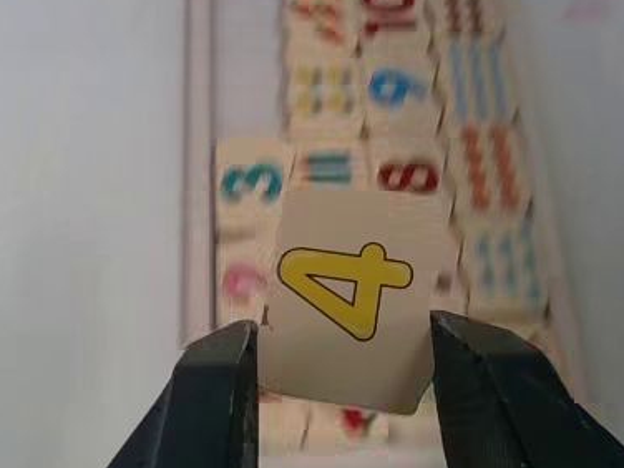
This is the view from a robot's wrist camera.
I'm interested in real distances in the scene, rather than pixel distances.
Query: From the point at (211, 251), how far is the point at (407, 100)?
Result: Approximately 92 mm.
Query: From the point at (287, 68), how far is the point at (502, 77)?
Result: Approximately 81 mm.
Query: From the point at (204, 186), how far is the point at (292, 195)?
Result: Approximately 135 mm.
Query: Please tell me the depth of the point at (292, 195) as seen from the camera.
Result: Estimated at 105 mm.
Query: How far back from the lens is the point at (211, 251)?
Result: Looks like 226 mm.
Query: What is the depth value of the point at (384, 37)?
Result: Close to 258 mm.
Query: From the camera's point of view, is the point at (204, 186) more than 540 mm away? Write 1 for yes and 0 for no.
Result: 0
